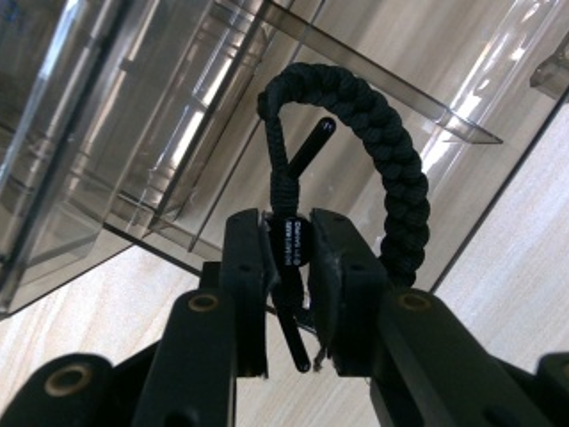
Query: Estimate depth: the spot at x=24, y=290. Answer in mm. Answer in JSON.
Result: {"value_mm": 67}
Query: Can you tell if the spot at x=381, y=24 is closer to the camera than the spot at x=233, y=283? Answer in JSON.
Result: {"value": false}
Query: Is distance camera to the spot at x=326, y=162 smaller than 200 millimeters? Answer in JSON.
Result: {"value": true}
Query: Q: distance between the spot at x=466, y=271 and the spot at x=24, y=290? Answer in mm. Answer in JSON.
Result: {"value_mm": 160}
